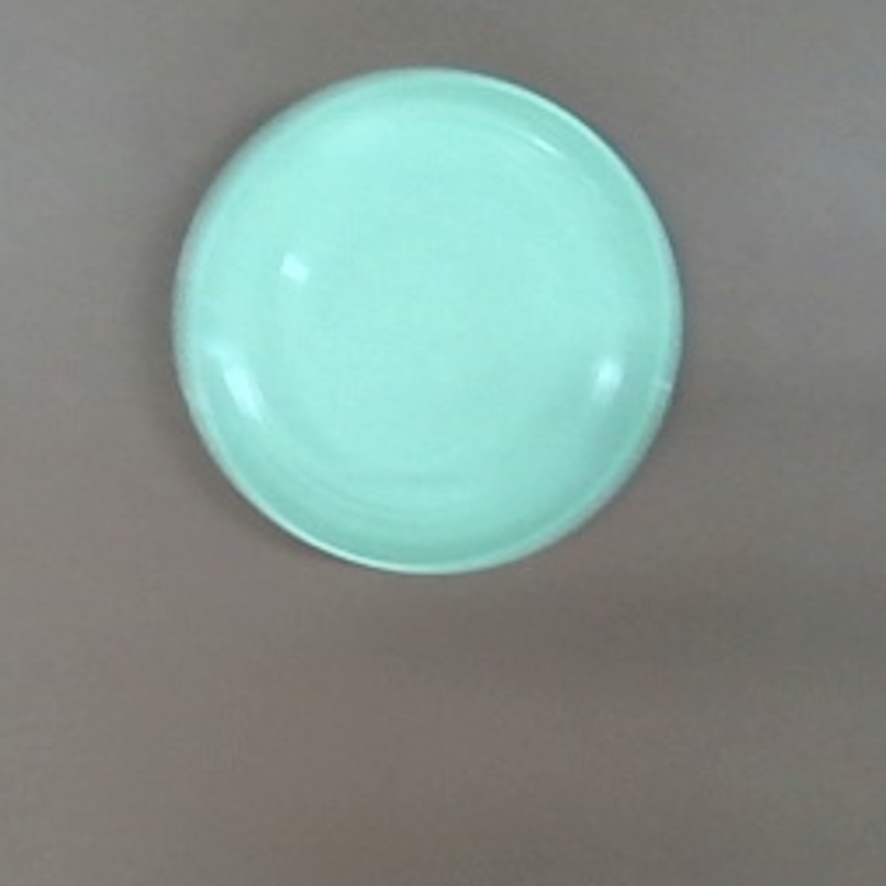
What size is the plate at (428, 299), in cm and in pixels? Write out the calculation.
Physical span ≈ 20.3 cm
Edges: (176, 322), (681, 322)
Span in the image = 681 - 176 = 505 px
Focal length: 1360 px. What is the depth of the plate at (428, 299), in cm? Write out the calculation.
Depth = focal length · physical span / span in the image = 1360 · 20.3 / 505 = 54.7 cm
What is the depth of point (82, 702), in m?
0.60
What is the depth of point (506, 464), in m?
0.58
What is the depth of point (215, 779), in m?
0.61
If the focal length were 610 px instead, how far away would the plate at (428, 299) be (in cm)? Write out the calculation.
Depth = focal length · physical span / span in the image = 610 · 20.3 / 505 = 24.5 cm
